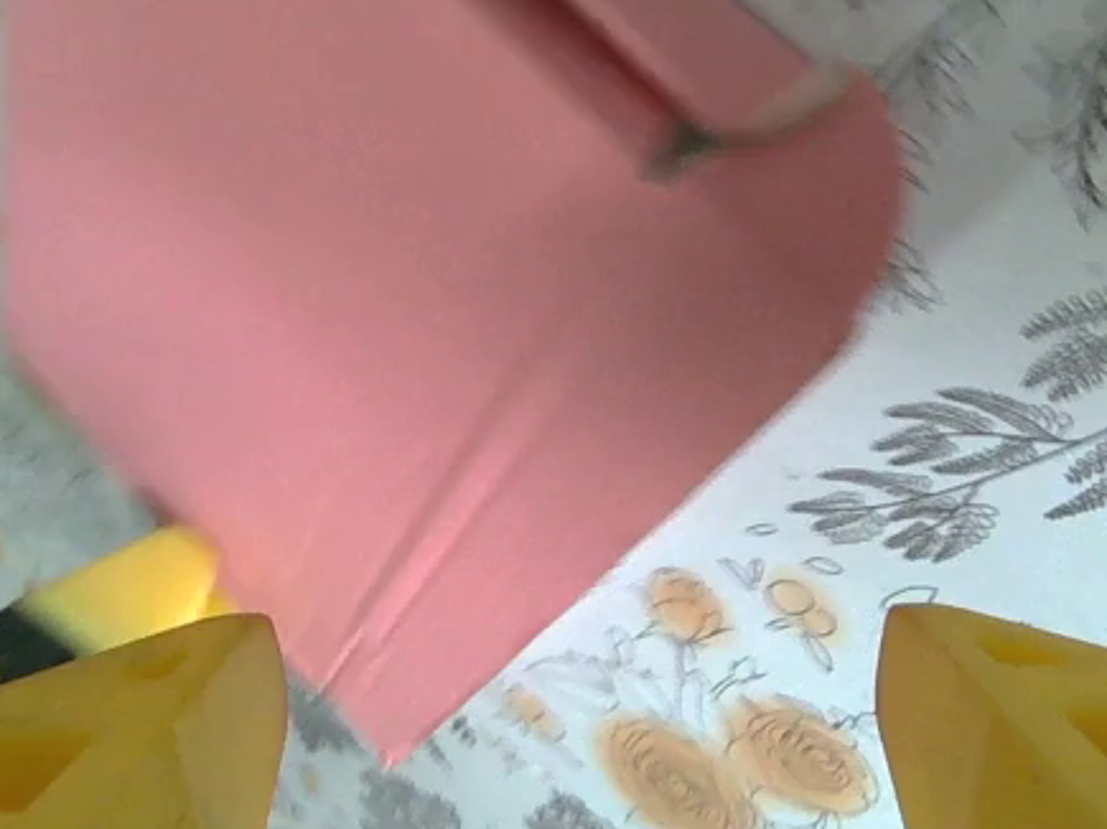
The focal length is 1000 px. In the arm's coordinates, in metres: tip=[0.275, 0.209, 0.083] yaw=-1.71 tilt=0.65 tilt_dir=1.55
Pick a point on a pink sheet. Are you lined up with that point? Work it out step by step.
Pink sheet: pixel (349, 275)
Spot straight below the gripper: (881, 319)
Error right in the picture: about -0.077 m
Error up in the picture: about -0.003 m
Picture right, in the arm's axes = (cos(yaw), sin(yaw)) = (cos(-1.71), sin(-1.71)) = (-0.139, -0.990)
Picture up, in the arm's axes = (-sin(yaw), cos(yaw)) = (0.990, -0.139)
Move = error right * picture right + error up * picture up = -0.077 * (-0.139, -0.990) + (-0.003) * (0.990, -0.139) = (0.008, 0.077) m
New position = tip + move = (0.275, 0.209) + (0.008, 0.077) = (0.283, 0.286) m
Length of the move = sqrt(0.008^2 + 0.077^2) = 0.077 m
Lined up (within 0.02 m)? 0.077 >= 0.02, so no
